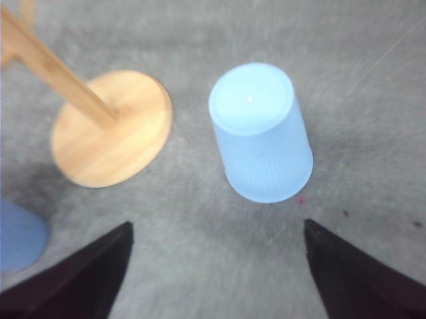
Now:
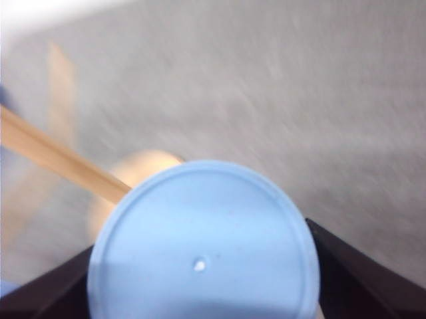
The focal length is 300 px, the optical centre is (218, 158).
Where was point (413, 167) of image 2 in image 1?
[380, 89]
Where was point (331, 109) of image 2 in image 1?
[310, 36]
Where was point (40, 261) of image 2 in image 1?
[3, 179]
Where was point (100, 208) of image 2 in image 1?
[70, 125]
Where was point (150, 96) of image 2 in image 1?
[123, 18]
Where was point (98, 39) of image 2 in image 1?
out of view
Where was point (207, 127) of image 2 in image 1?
[185, 50]
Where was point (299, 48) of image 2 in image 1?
out of view
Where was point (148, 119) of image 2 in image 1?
[121, 41]
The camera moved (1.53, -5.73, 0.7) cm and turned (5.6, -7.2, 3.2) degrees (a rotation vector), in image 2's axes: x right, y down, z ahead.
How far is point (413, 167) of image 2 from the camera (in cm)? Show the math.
Same point in image 1: (380, 89)
Lens distortion: small
With the camera's turn undone = (380, 89) rotated by (-5.6, 7.2, -3.2) degrees = (425, 105)
Shift in y = 105 - 167 = -62 px
Pixels from centre = 105 - 158 = -53 px
Depth = (focal length * move down - pixels from centre * move ahead) / shift = (300 * (-5.73) - (-53) * 0.7) / (-62) = (-1719 - (-37.1)) / (-62) = -1681.9 / (-62) = 27.1 cm
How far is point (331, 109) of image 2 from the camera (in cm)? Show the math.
Same point in image 1: (310, 36)
Lens distortion: small
With the camera's turn undone = (310, 36) rotated by (-5.6, 7.2, -3.2) degrees = (343, 58)
Shift in y = 58 - 109 = -51 px
Pixels from centre = 58 - 158 = -100 px
Depth = (focal length * move down - pixels from centre * move ahead) / shift = (300 * (-5.73) - (-100) * 0.7) / (-51) = (-1719 - (-70)) / (-51) = -1649 / (-51) = 32.3 cm
